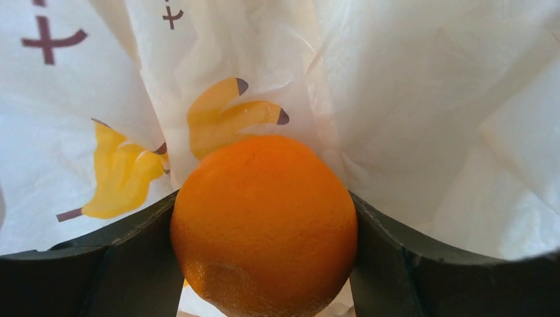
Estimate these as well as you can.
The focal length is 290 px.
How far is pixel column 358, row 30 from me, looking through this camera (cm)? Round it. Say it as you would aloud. Twelve centimetres.
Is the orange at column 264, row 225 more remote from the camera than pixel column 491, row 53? Nope.
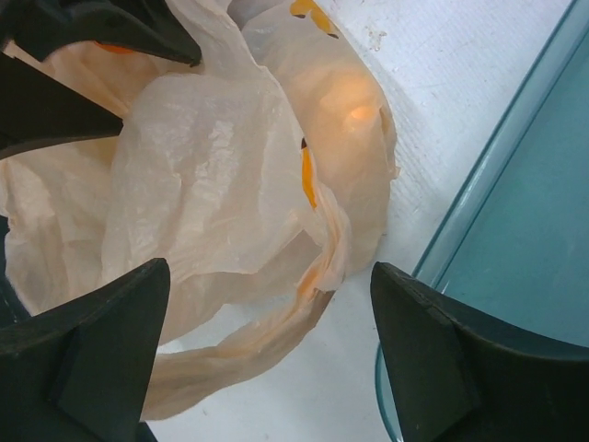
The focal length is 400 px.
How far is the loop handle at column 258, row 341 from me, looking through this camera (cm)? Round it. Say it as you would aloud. Seventeen centimetres.
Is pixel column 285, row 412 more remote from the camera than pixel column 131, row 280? Yep.
